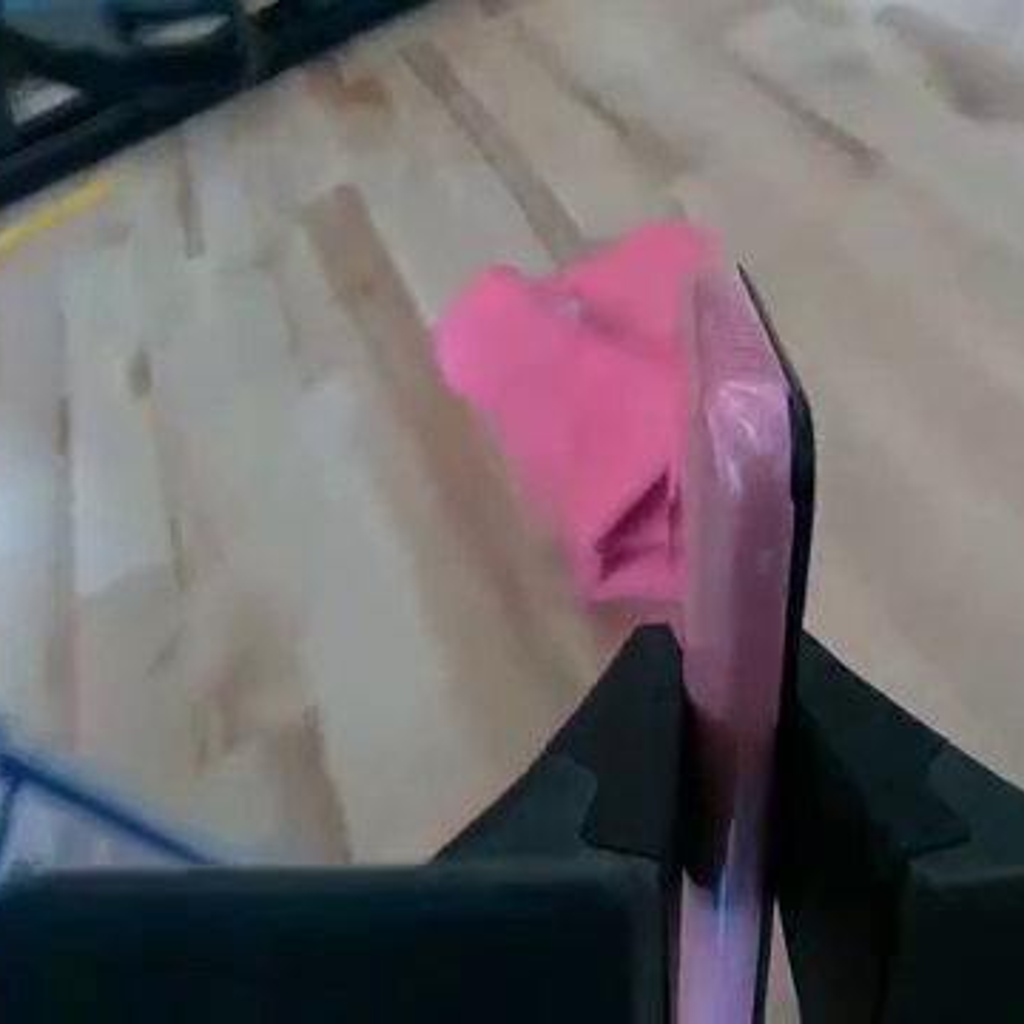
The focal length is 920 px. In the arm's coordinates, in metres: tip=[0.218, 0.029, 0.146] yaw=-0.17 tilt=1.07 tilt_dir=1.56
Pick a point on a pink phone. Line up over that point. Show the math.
Pink phone: pixel (735, 513)
Spot straight below the gripper: (858, 976)
Offset right in the image ≈ 0.009 m (as if seen from straight overhead; perspective puts the point's pixel left of the landing spot)
Offset up in the image ≈ -0.011 m (as if seen from straight overhead; perspective puts the point's pixel above the landing spot)
Image right, in the arm's axes = (cos(yaw), sin(yaw)) = (cos(-0.17), sin(-0.17)) = (0.986, -0.169)
Image up, in the arm's axes = (-sin(yaw), cos(yaw)) = (0.169, 0.986)
Move = offset right · image right + offset up · image up = 0.009 · (0.986, -0.169) + (-0.011) · (0.169, 0.986) = (0.007, -0.012) m
New position = tip + move = (0.218, 0.029) + (0.007, -0.012) = (0.225, 0.017) m
Length of the move = √(0.007² + (-0.012)²) = 0.014 m
Lined up to begin with (within 0.02 m)? 0.014 < 0.02, so yes
